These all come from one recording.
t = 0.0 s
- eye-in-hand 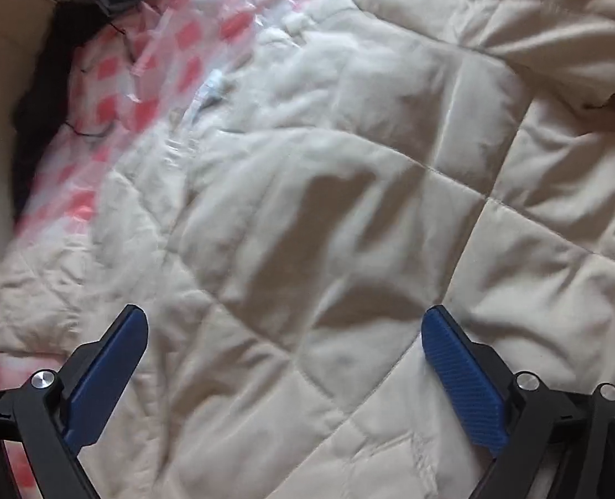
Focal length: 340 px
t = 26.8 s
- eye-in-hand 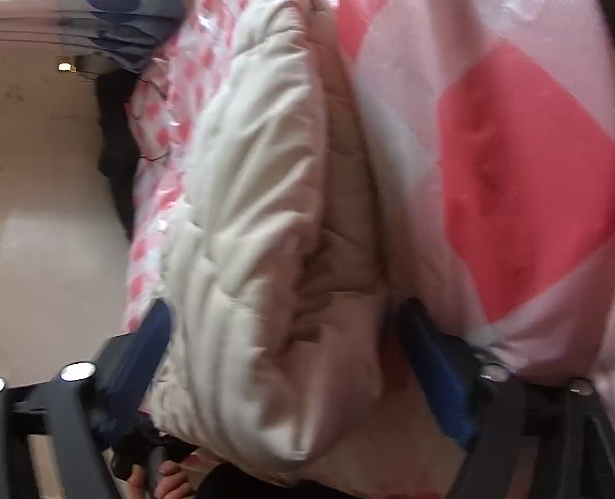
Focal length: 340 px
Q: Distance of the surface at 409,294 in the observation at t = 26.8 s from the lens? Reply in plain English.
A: About 4.4 inches from the camera.
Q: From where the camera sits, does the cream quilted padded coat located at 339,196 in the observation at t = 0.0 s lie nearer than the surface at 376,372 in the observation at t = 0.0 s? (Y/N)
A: N
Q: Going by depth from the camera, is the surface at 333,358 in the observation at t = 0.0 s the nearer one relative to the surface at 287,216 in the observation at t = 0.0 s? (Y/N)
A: Y
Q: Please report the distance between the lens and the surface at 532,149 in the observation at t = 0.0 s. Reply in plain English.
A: The surface at 532,149 in the observation at t = 0.0 s sits about 4.4 inches away.
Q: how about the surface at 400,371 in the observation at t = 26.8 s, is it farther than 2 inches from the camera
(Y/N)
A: Y
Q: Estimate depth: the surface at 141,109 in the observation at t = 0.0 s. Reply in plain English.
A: Maybe 19.8 inches.
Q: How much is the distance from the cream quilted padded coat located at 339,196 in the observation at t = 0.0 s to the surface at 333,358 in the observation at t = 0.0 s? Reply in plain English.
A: 3.0 inches
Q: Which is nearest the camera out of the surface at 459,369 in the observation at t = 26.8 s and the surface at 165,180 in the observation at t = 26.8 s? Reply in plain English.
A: It's the surface at 459,369 in the observation at t = 26.8 s.
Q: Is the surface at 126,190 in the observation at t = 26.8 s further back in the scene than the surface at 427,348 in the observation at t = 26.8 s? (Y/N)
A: Y
